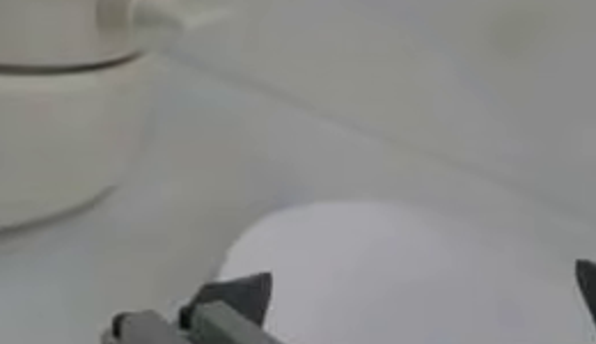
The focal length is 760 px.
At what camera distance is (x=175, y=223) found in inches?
18.19

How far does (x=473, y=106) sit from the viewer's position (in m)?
0.709

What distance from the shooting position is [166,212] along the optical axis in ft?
1.540

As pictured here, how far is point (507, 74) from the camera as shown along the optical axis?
0.694 m

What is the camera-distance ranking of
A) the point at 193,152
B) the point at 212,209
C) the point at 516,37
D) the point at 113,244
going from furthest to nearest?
the point at 516,37
the point at 193,152
the point at 212,209
the point at 113,244

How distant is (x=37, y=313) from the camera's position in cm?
35.5

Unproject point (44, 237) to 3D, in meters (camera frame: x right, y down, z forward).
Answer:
(-0.128, 0.032, 0.410)

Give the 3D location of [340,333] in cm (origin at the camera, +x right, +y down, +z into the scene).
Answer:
(2.3, 8.2, 39.5)

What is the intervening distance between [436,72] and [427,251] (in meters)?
0.264

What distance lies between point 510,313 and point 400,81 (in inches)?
12.12

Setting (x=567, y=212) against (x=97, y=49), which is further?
(x=567, y=212)

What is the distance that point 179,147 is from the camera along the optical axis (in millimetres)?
562

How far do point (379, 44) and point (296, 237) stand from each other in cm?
31.8

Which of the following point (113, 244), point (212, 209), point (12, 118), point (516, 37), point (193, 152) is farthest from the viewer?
point (516, 37)

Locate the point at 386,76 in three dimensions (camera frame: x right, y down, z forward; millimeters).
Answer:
(86, -91, 717)

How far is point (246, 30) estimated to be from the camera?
73.0 cm

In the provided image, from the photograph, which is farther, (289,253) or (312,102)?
(312,102)

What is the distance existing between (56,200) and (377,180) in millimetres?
288

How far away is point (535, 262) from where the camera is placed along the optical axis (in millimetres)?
521

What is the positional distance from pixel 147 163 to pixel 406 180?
22.9cm

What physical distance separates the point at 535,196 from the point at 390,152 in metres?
0.151

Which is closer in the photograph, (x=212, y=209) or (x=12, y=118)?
(x=12, y=118)

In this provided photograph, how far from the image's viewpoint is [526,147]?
712mm
